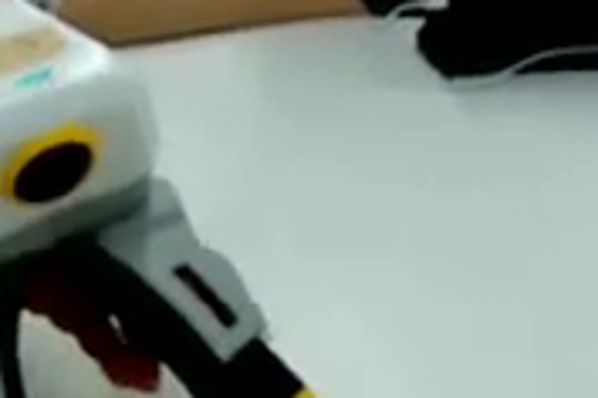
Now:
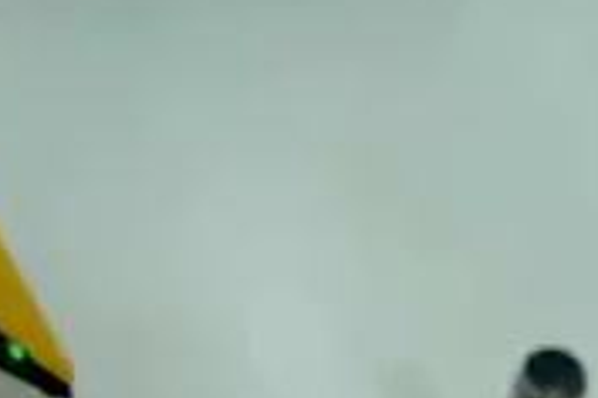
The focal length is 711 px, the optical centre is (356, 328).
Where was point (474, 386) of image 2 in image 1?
out of view
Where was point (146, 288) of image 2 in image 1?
out of view
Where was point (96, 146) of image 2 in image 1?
[330, 305]
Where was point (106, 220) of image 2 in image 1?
[342, 371]
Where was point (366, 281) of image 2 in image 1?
out of view
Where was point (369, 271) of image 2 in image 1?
out of view
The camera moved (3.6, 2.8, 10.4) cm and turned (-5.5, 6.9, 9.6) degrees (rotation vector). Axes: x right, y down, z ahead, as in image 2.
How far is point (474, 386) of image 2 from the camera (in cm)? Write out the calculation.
Same point in image 1: out of view, so can't triangulate
Depth by eye ≈ 18.0 cm
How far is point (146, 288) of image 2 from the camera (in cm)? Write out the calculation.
Same point in image 1: out of view, so can't triangulate
Depth by eye ≈ 19.7 cm
